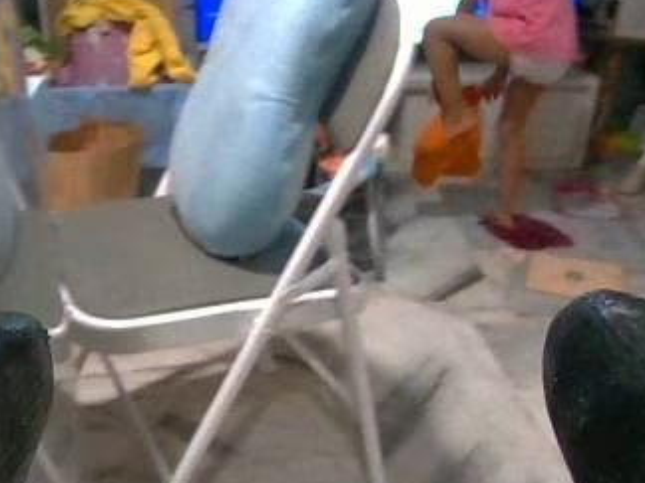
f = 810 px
the surface at (233, 309) → the surface at (206, 249) length = 147 mm
the surface at (206, 249) camera range = 1044 mm
depth at the surface at (225, 116) = 1023 mm
lens-to-surface at (251, 156) distance = 969 mm
viewer distance to the surface at (560, 354) = 98 mm
the surface at (233, 309) depth from viewpoint = 922 mm
dist the surface at (560, 354) to the surface at (225, 116) = 952 mm
